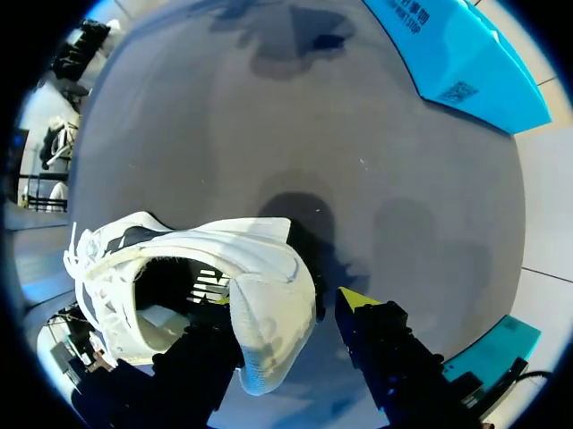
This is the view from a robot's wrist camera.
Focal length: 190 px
Operator: Give the depth of pixel (315, 350) relative to the camera. (Unit: inches)
Robot: 6.6
Operator: Estimate the camera's range to pixel (404, 109). (Unit: inches)
Robot: 6.2
Operator: Measure the straight-line distance from pixel (404, 109) to pixel (416, 232). (Unit: inches)
Robot: 5.4
Operator: Say whether pixel (453, 222) is located less than 12 in from the camera that shot this. Return a boolean.
Robot: True
Operator: Depth reading at pixel (312, 127), in inches?
Robot: 6.2
Operator: In this picture, how far from the camera is pixel (339, 206), in inches?
Robot: 6.4
Operator: how about pixel (416, 232), is it farther than 13 in from the camera
Return a boolean.
Robot: False
